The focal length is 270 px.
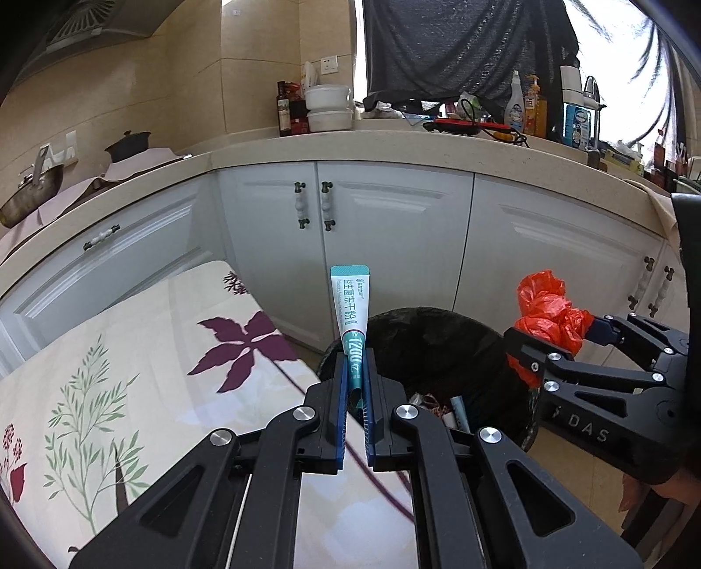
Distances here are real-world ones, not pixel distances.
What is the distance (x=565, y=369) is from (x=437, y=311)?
30.2 centimetres

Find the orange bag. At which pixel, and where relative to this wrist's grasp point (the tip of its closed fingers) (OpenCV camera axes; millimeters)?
(548, 315), offset (125, -21, 9)

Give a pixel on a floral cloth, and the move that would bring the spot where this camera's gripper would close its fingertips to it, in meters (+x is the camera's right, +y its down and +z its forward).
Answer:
[132,359], offset (-0.260, 0.042, 0.097)

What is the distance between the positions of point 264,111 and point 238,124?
5.42 inches

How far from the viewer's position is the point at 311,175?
568 mm

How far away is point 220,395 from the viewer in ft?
0.66

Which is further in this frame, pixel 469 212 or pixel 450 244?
pixel 450 244

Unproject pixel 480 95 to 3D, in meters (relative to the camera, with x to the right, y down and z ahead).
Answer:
(0.472, -0.743, 0.715)

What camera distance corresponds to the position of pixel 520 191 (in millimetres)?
377

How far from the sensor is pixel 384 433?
70 millimetres

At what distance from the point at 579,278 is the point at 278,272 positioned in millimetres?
796

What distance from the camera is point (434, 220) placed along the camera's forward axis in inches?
19.62

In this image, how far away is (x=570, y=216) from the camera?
13.52 inches

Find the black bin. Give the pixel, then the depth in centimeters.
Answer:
(438,346), 40.1 centimeters

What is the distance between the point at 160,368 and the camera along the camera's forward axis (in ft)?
0.73

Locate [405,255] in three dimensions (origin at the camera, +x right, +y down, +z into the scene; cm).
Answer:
(11.0, -8.3, 57.4)

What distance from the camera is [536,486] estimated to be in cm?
4.2

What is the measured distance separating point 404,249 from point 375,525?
517mm

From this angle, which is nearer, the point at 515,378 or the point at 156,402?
the point at 156,402

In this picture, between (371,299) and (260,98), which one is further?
(260,98)
